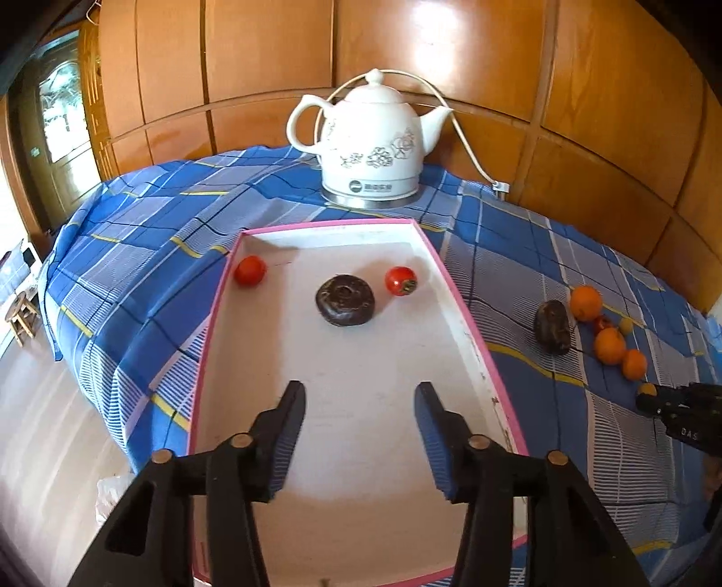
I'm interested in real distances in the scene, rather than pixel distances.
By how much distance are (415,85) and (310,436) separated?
54.6 centimetres

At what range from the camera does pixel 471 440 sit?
0.07m

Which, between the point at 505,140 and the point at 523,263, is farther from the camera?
the point at 505,140

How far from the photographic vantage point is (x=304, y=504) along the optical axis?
0.424 ft

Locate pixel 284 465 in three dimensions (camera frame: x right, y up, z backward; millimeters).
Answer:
(-23, -47, -76)

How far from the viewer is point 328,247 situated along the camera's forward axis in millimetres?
290

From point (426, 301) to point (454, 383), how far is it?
8.1cm

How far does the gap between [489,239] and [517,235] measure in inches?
2.46

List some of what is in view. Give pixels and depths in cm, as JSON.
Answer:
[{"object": "white electric kettle", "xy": [370, 145], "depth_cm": 29.7}, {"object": "pink-rimmed white tray", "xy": [428, 323], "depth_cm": 22.1}, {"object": "dark brown fruit", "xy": [345, 299], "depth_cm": 20.7}]

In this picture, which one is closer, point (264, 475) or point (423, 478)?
point (264, 475)

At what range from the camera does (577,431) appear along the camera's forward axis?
155 mm

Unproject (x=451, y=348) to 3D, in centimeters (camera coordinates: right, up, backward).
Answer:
(7.2, -2.6, -20.5)

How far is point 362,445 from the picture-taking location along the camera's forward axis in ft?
0.51

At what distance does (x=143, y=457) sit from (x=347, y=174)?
14.86 inches

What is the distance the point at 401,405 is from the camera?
175 mm

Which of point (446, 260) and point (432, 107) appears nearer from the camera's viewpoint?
point (446, 260)

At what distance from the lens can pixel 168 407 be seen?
6.38 inches

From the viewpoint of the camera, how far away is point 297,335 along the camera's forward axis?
8.34 inches
